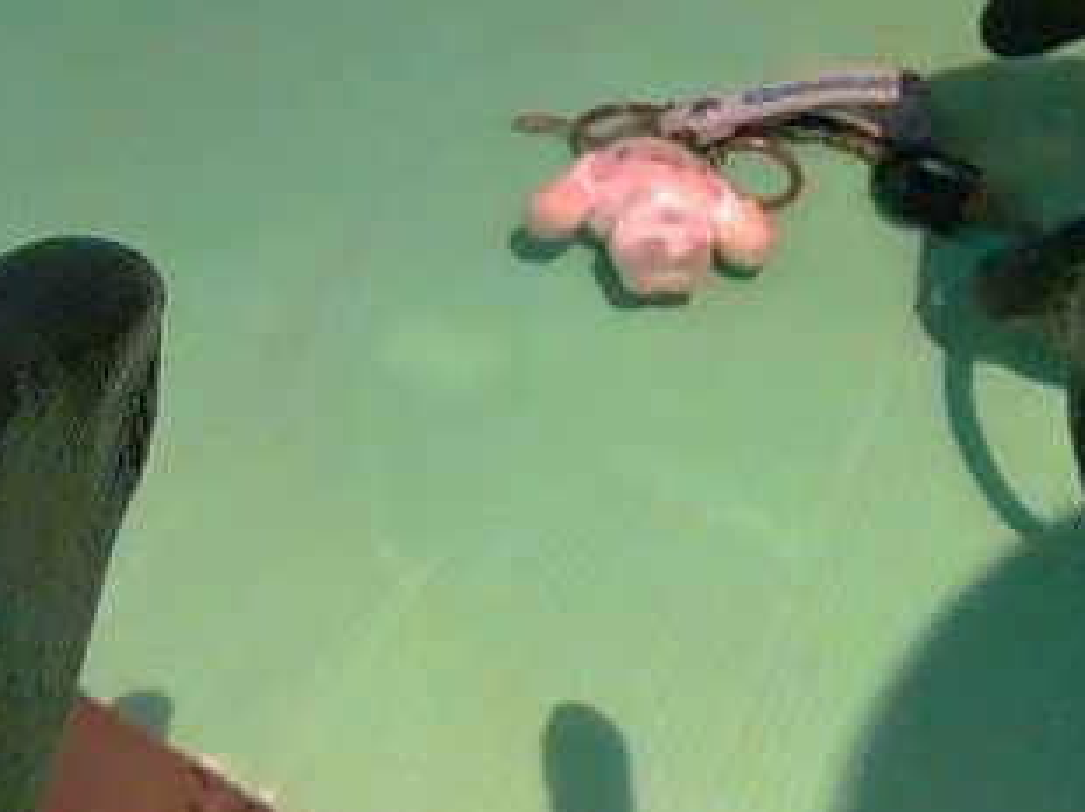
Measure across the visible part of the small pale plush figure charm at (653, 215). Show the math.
True size ≈ 4.6 cm
Edges: (569, 169), (750, 269)
Apparent size = sqrt((750 - 569)^2 + (269 - 169)^2) = 207 px
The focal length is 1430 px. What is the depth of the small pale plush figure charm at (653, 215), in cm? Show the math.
Distance = focal length * true size / apparent size = 1430 * 4.6 / 207 = 31.8 cm
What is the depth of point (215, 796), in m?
0.250
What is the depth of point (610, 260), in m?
0.321
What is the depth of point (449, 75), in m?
0.361
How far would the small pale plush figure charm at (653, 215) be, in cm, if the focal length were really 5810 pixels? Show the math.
Distance = focal length * true size / apparent size = 5810 * 4.6 / 207 = 129.1 cm
